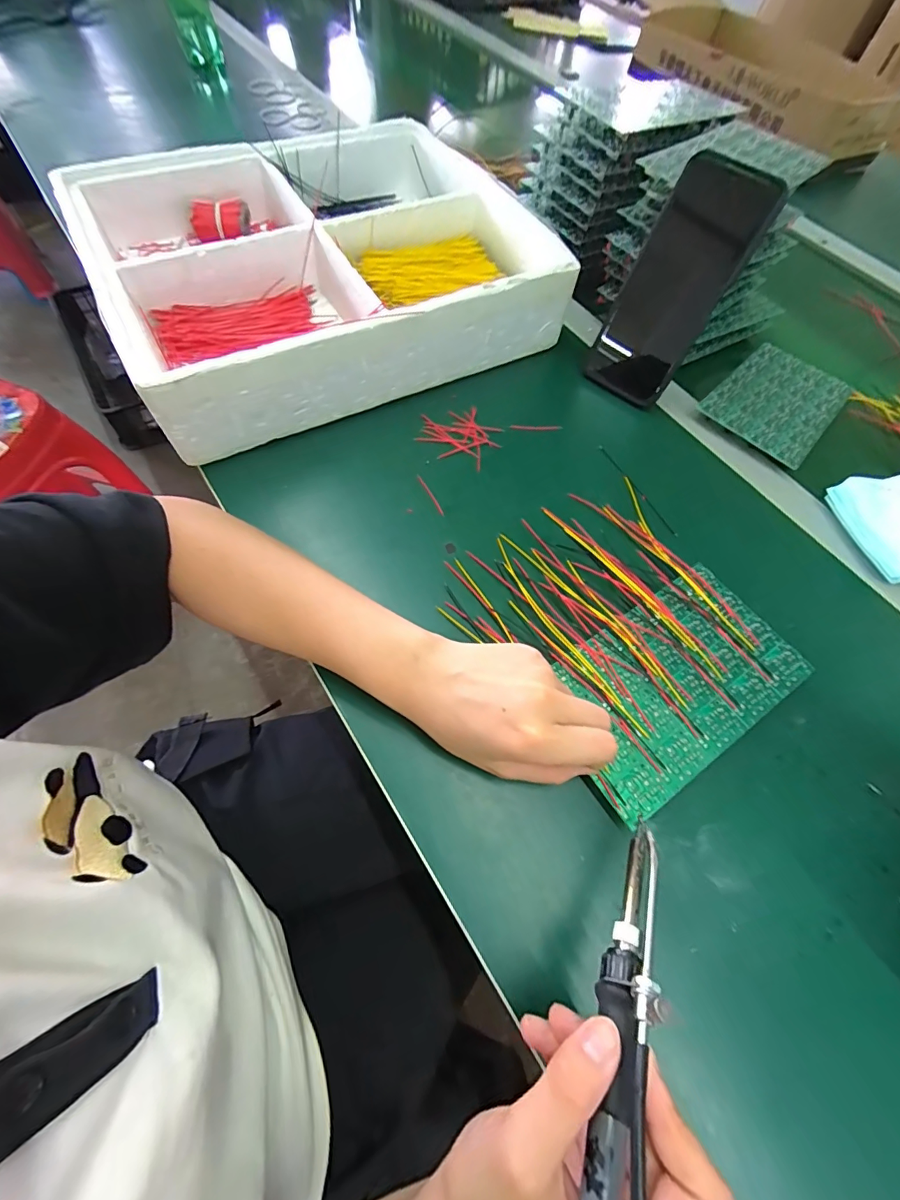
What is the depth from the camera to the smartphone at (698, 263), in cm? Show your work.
Edges: (746, 165), (615, 395)
Actual span across the view ~ 22.3 cm
Apparent span = sqrt((746 - 615)**2 + (395 - 165)**2) = 265 px
Focal length ~ 450 px
Distance from the camera = focal length * actual span / apparent span = 450 * 22.3 / 265 = 37.9 cm
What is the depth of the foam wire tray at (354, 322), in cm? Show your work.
Edges: (128, 379), (557, 236)
Actual span across the view ~ 43.2 cm
Apparent span = sqrt((557 - 128)**2 + (379 - 236)**2) = 452 px
Distance from the camera = focal length * actual span / apparent span = 450 * 43.2 / 452 = 43.0 cm
